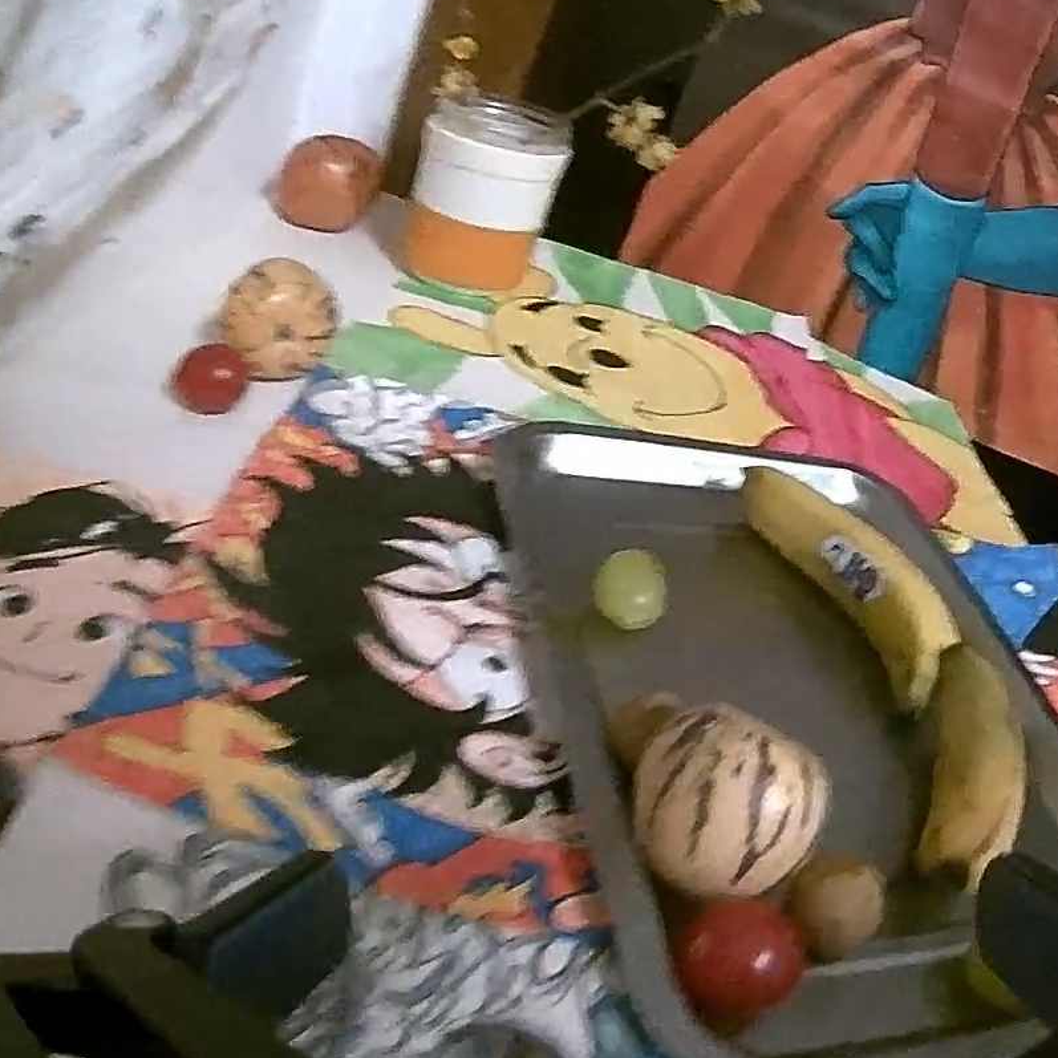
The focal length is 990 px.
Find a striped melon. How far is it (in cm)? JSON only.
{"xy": [730, 802], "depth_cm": 23.8}
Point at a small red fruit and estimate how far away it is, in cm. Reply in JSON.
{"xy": [737, 957], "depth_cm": 22.5}
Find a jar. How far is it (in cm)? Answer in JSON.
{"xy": [494, 161], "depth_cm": 49.1}
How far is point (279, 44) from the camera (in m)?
0.491
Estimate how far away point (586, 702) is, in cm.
29.2
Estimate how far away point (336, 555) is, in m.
0.320
